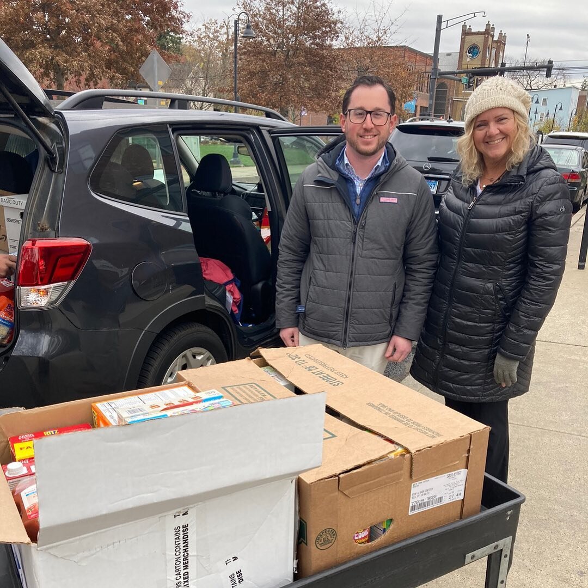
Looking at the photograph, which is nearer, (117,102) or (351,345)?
(351,345)

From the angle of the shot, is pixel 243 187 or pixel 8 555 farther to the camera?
pixel 243 187

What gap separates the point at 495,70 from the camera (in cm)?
2511

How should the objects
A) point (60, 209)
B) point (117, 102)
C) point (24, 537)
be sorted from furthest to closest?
point (117, 102) > point (60, 209) > point (24, 537)

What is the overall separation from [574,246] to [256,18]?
18237mm

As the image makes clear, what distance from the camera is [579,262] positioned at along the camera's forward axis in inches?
313

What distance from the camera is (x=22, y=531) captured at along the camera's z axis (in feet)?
3.19

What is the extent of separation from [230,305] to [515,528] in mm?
2225

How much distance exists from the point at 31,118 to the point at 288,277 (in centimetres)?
125

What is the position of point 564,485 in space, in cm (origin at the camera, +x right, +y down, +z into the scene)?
(142, 101, 304)

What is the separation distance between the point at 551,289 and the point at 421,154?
5162mm

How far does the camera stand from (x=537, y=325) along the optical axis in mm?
2207

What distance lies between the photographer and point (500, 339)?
2.33 metres

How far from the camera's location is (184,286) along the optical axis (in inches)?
110

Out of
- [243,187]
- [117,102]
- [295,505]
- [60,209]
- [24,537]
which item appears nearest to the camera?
[24,537]

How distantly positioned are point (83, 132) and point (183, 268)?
747mm

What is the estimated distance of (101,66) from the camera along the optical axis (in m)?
18.3

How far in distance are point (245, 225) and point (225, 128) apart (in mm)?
617

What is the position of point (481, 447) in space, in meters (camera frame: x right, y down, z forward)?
(0.49, 0.40, 1.51)

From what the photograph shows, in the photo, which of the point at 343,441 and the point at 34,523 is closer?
the point at 34,523

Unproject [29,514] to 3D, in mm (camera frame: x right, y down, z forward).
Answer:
(-496, 414, 1086)

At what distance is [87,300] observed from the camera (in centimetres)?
233

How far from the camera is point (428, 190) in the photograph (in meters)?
2.48
